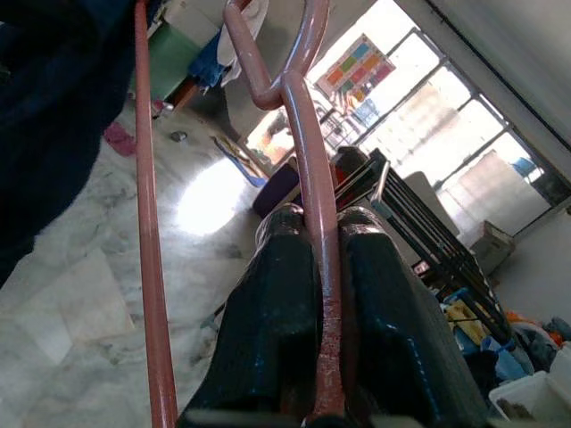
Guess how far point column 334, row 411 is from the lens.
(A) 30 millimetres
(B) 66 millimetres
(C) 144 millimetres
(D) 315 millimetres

B

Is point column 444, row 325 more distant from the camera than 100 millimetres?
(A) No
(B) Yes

A

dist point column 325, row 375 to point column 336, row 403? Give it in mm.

5 millimetres.

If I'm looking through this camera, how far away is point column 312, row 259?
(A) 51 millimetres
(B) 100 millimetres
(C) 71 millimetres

C

